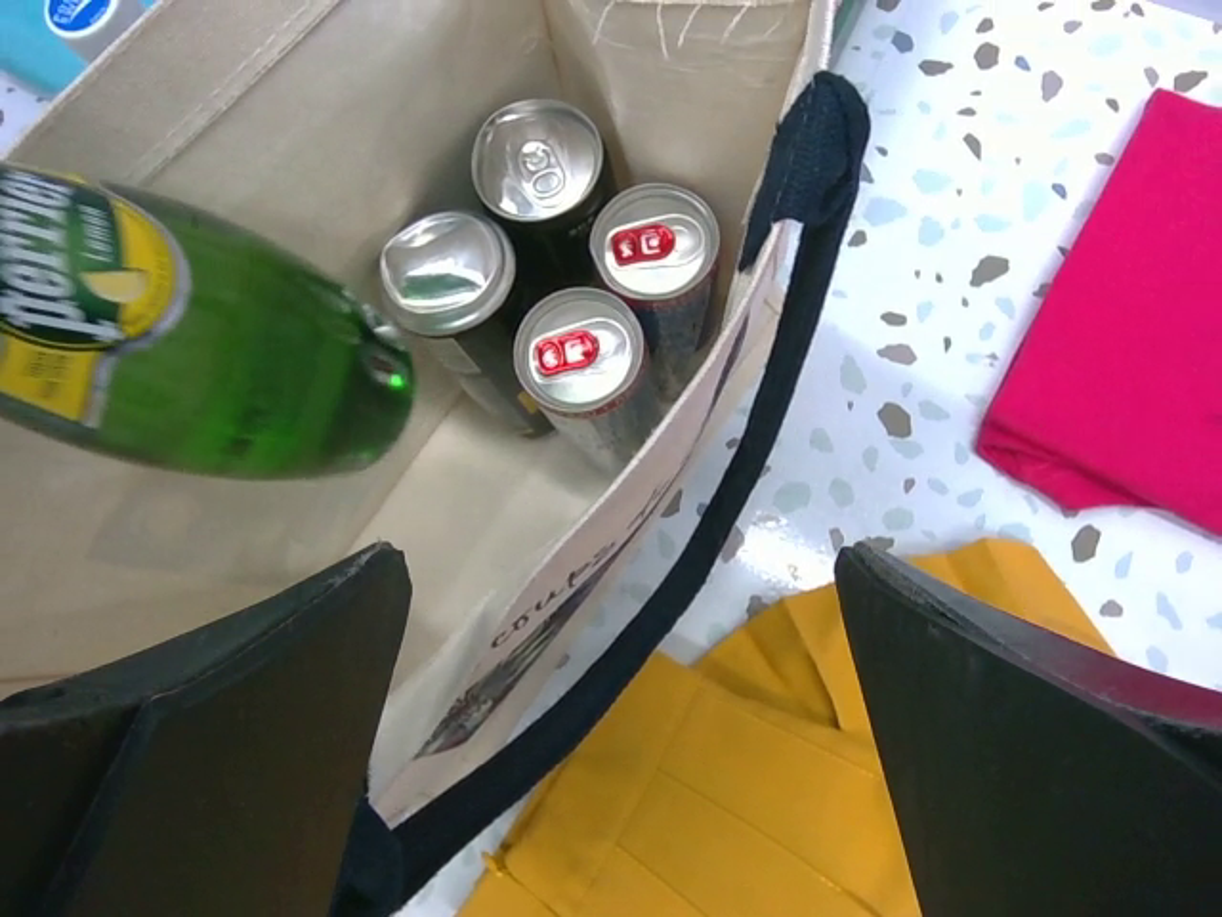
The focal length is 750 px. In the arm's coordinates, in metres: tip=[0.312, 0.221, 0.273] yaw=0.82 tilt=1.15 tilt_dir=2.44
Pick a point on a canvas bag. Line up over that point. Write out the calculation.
Canvas bag: pixel (316, 123)
Going straight down, the gripper lands at: (688, 635)
Gap right in the image ≈ -0.104 m
Gap up in the image ≈ 0.149 m
Image right, in the arm's axes = (cos(yaw), sin(yaw)) = (cos(0.82), sin(0.82)) = (0.682, 0.731)
Image up, in the arm's axes = (-sin(yaw), cos(yaw)) = (-0.731, 0.682)
Move = gap right * image right + gap up * image up = -0.104 * (0.682, 0.731) + 0.149 * (-0.731, 0.682) = (-0.180, 0.026) m
Goal = tip + move = (0.312, 0.221) + (-0.180, 0.026) = (0.132, 0.247) m
Distance to move = sqrt((-0.180)^2 + 0.026^2) = 0.182 m
Lined up to begin with (within 0.02 m)? 0.182 >= 0.02, so no
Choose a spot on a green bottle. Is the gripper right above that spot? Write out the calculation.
Green bottle: pixel (197, 348)
Going straight down, the gripper lands at: (688, 635)
Gap right in the image ≈ -0.108 m
Gap up in the image ≈ 0.057 m
Image right, in the arm's axes = (cos(yaw), sin(yaw)) = (cos(0.82), sin(0.82)) = (0.682, 0.731)
Image up, in the arm's axes = (-sin(yaw), cos(yaw)) = (-0.731, 0.682)
Move = gap right * image right + gap up * image up = -0.108 * (0.682, 0.731) + 0.057 * (-0.731, 0.682) = (-0.115, -0.040) m
Goal = tip + move = (0.312, 0.221) + (-0.115, -0.040) = (0.197, 0.181) m
Distance to move = sqrt((-0.115)^2 + (-0.040)^2) = 0.122 m
Lined up (within 0.02 m)? 0.122 >= 0.02, so no
